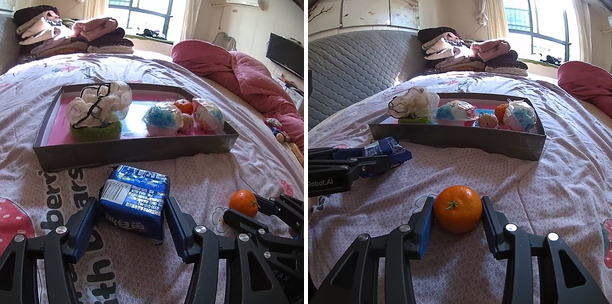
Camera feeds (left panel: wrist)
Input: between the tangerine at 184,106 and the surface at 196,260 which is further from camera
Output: the tangerine at 184,106
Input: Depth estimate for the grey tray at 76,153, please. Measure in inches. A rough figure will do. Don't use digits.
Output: six inches
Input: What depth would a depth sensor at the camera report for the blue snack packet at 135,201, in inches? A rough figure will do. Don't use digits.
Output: four inches
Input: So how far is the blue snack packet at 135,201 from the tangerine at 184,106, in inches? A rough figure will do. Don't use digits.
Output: nine inches
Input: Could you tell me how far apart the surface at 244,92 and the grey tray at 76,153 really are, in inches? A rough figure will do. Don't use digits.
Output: thirty inches
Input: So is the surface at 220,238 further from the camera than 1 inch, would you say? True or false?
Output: true
